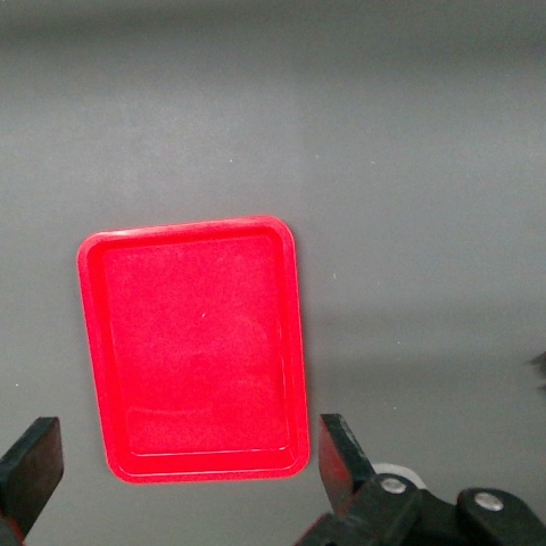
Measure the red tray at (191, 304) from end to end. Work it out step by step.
Actual size ≈ 33.1 cm
Opposite edges: (183, 225), (208, 479)
Size in pixels = √((208 - 183)² + (479 - 225)²) = 255 px
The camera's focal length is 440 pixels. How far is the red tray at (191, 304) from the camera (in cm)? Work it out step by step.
Depth = focal length · actual size / size in pixels = 440 · 33.1 / 255 = 57.1 cm
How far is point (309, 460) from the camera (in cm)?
58.1
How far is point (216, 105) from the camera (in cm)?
52.7
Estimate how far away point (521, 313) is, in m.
0.530
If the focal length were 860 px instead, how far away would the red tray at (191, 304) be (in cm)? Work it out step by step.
Depth = focal length · actual size / size in pixels = 860 · 33.1 / 255 = 111.6 cm
